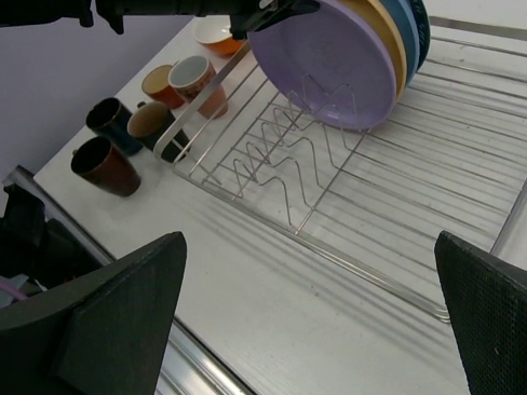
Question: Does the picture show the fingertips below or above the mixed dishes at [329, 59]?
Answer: below

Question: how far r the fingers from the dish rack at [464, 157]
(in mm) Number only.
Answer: 398

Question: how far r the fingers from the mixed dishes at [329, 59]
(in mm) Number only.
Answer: 388

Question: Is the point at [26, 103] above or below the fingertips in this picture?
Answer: above

